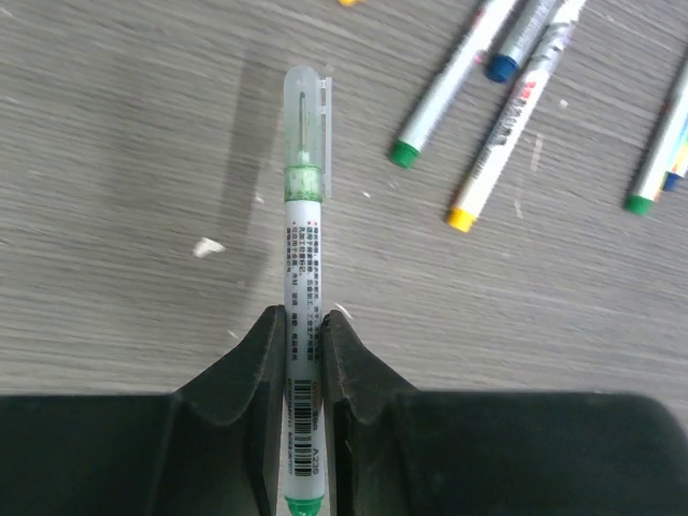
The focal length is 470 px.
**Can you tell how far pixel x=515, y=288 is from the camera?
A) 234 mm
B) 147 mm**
A

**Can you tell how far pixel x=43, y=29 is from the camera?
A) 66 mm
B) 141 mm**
B

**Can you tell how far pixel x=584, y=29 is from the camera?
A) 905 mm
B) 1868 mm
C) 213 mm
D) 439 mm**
C

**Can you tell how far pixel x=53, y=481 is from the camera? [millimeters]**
29 mm

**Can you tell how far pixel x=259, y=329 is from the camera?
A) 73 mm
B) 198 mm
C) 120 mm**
C

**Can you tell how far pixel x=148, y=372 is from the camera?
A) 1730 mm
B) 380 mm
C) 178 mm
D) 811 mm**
C

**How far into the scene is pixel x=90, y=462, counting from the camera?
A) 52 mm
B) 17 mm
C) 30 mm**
C

